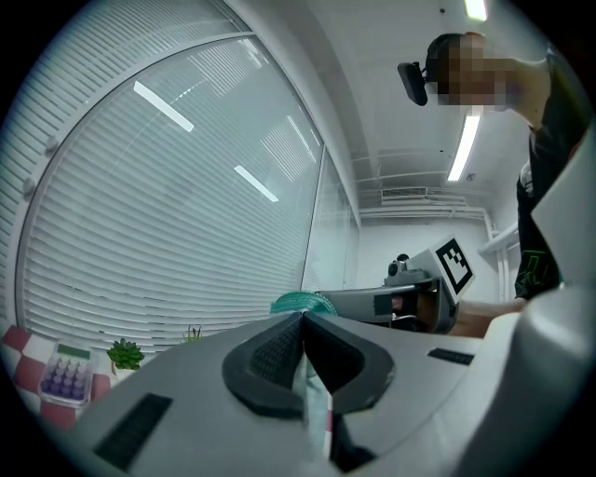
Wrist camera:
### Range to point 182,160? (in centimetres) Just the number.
30.2

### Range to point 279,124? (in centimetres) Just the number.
65.2

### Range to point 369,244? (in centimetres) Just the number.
287.1

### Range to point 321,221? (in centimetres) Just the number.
110.6

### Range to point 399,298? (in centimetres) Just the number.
11.7

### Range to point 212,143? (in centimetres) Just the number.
37.1

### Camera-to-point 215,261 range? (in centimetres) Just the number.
41.1

